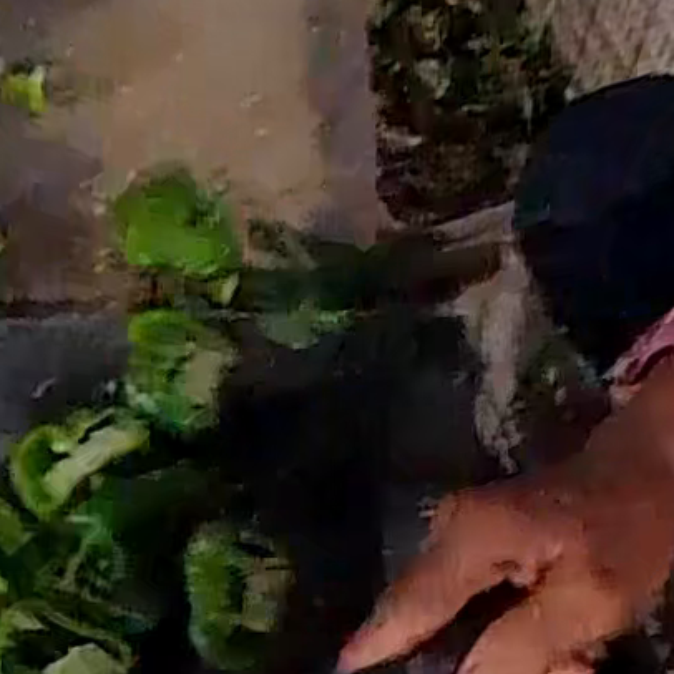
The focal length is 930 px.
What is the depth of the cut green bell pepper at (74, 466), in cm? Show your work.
Endpoints: (18, 498), (132, 412)
Physical size ≈ 6.9 cm
Size in the image = sqrt((132 - 18)^2 + (498 - 412)^2) = 143 px
Distance = focal length * physical size / size in the image = 930 * 6.9 / 143 = 44.9 cm
